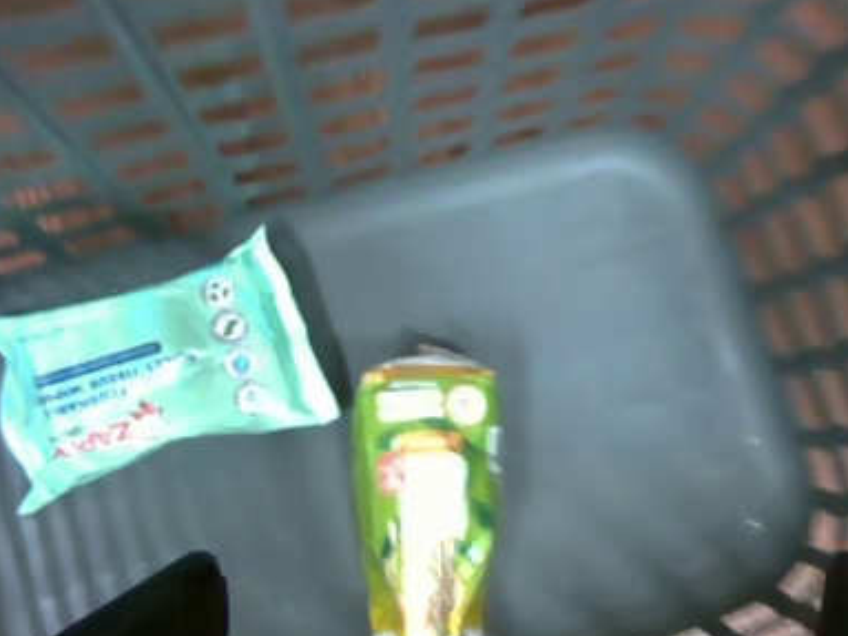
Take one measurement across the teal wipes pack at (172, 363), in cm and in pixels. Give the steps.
Physical size ≈ 12.6 cm
Opposite edges: (0, 417), (302, 323)
Size in pixels = sqrt((302 - 0)^2 + (417 - 323)^2) = 316 px
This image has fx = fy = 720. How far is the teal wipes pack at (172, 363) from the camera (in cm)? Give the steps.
Depth = focal length * physical size / size in pixels = 720 * 12.6 / 316 = 28.7 cm
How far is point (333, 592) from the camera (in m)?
0.313
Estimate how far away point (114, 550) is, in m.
0.301
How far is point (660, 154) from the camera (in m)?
0.353
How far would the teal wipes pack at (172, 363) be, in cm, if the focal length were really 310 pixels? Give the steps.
Depth = focal length * physical size / size in pixels = 310 * 12.6 / 316 = 12.4 cm
